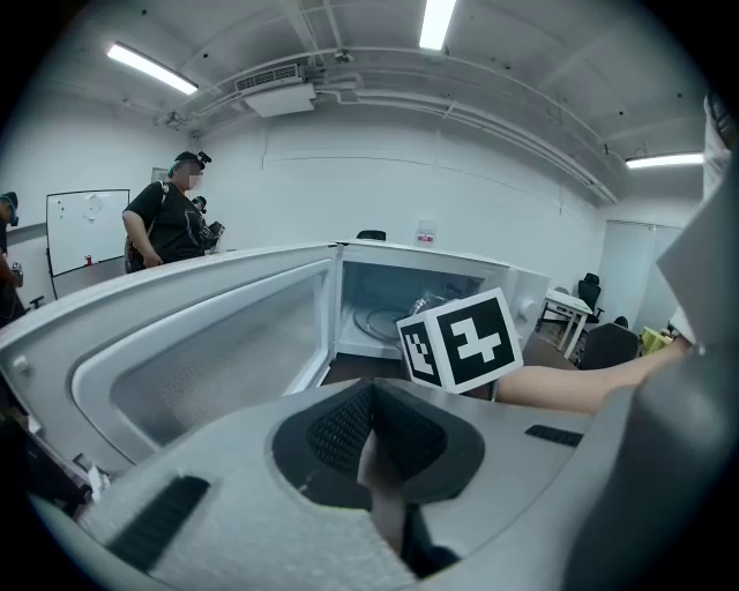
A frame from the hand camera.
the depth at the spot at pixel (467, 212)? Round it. Approximately 219 cm.
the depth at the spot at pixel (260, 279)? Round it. Approximately 13 cm.
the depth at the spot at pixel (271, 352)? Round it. Approximately 17 cm.
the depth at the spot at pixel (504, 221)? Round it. Approximately 217 cm.
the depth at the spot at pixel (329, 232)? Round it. Approximately 239 cm.
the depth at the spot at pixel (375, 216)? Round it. Approximately 230 cm.
